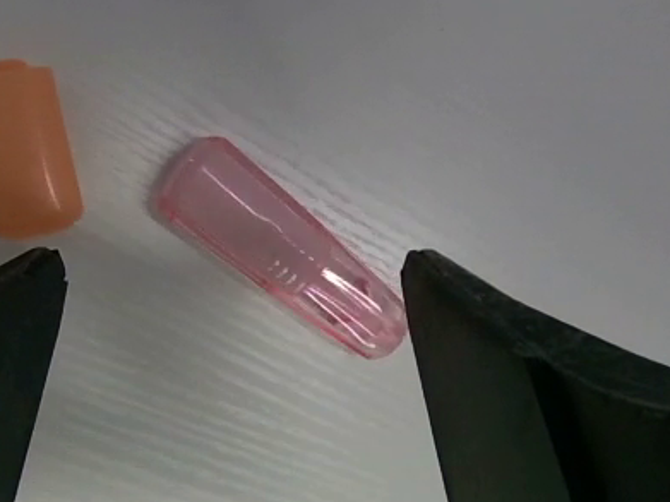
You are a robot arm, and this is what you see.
width of the pink marker in centimeters?
2.4 cm

Estimate the distance from the camera to the pink marker.
(A) 18.0 cm
(B) 62.2 cm
(C) 33.4 cm
(D) 9.6 cm
(A)

